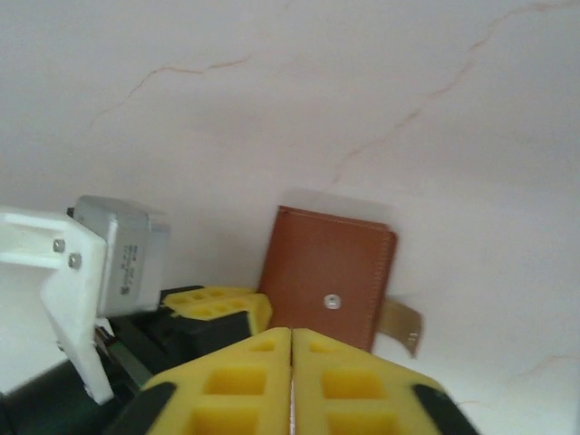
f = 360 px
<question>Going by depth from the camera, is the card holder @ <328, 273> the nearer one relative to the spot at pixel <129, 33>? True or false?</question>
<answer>true</answer>
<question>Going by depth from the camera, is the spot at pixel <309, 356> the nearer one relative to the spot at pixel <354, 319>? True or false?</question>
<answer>true</answer>
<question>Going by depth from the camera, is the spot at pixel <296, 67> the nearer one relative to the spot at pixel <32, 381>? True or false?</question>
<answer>false</answer>
